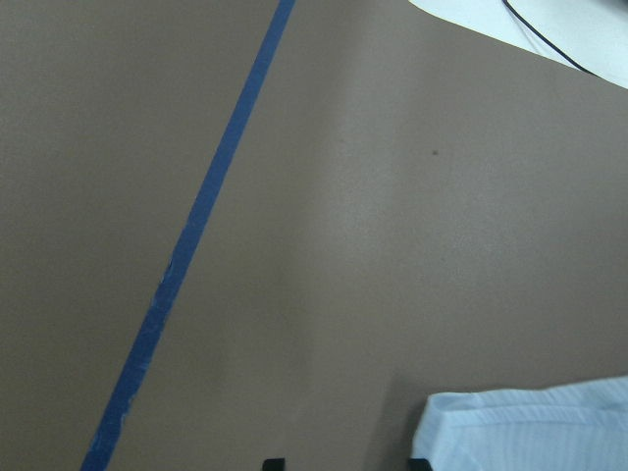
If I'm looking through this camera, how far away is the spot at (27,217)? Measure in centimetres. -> 22.4 cm
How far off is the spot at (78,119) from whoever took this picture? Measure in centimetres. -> 24.8 cm
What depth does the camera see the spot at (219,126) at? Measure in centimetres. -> 26.4 cm
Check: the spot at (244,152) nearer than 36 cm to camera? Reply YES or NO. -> YES
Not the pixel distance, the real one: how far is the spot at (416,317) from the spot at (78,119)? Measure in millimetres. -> 212 mm
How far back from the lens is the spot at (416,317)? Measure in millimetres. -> 244 mm
